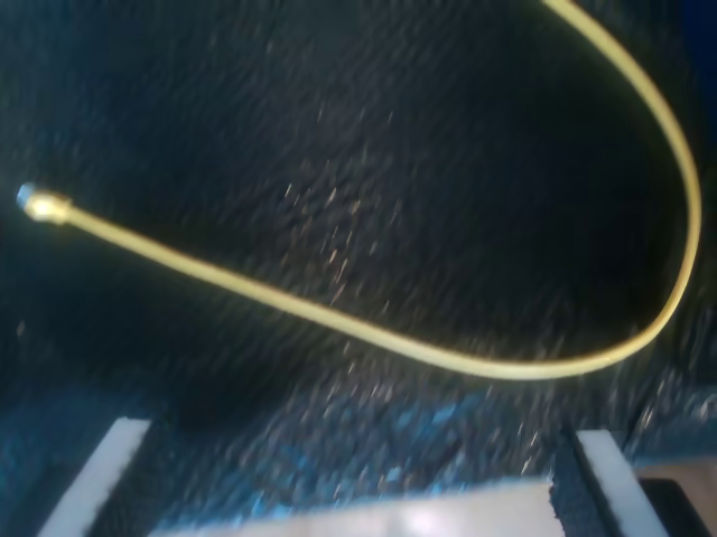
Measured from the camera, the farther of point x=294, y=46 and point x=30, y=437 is point x=294, y=46.
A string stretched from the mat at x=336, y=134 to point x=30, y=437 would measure 26.8 cm.
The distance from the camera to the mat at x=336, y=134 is 47.3 cm.
